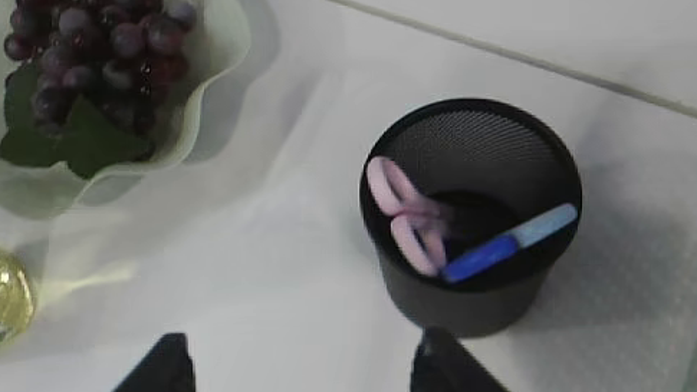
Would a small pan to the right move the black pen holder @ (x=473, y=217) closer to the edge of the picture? No
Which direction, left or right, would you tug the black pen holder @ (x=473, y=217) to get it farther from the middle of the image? Right
